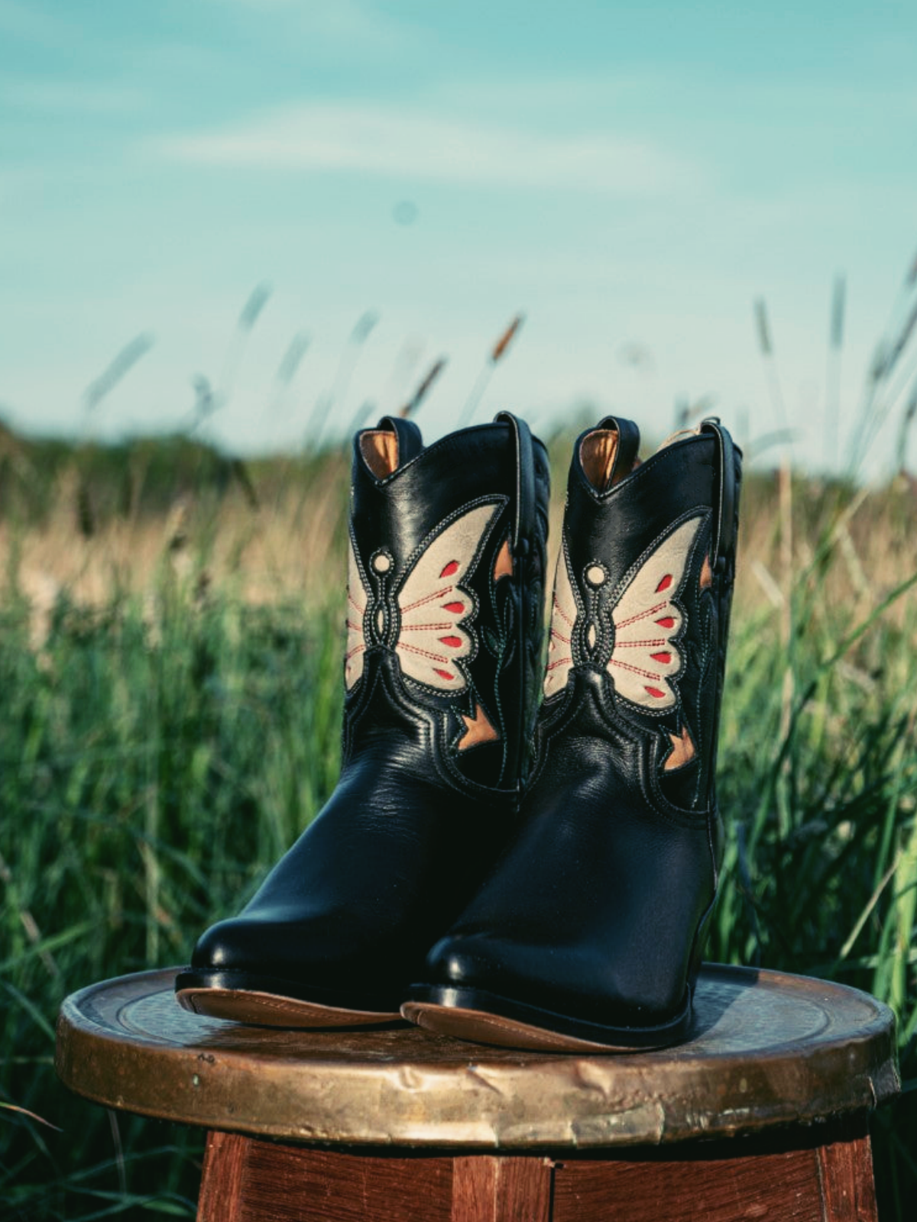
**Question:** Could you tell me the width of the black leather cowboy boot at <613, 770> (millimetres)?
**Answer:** Just about 74 mm.

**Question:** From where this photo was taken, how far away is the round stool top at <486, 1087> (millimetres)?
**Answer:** 828 mm.

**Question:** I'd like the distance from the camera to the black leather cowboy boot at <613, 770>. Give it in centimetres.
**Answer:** I'd say 96.4 cm.

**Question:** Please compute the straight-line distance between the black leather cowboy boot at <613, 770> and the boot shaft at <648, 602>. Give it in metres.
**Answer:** They're about 0.073 m apart.

